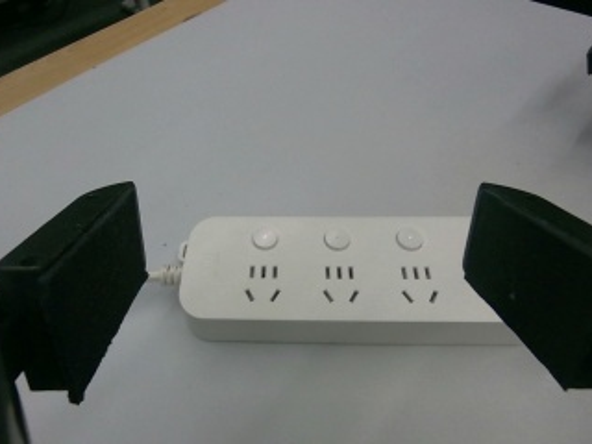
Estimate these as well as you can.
<question>Distance from camera: which is greater, point x=555, y=417 or point x=587, y=254? Use a full sentence.</question>
<answer>Of point x=555, y=417 and point x=587, y=254, the more distant from the viewpoint is point x=555, y=417.</answer>
<question>Estimate how far from the lens the strip @ x=330, y=278 is. Use a full sentence. Not visible? Then just say 'absent'.</question>
<answer>The scene depth at the strip @ x=330, y=278 is 22.4 cm.</answer>
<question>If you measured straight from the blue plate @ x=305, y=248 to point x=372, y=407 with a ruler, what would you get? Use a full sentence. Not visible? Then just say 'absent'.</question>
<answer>absent</answer>
